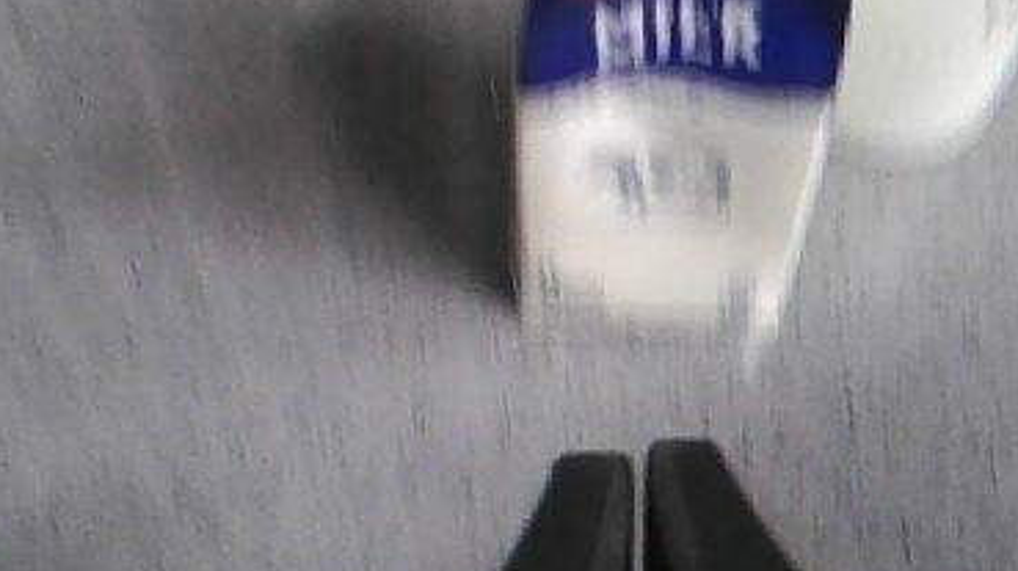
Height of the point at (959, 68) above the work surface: 4.8 centimetres
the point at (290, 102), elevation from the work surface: 0.0 centimetres
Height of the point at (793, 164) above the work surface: 8.2 centimetres
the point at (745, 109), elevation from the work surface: 10.1 centimetres
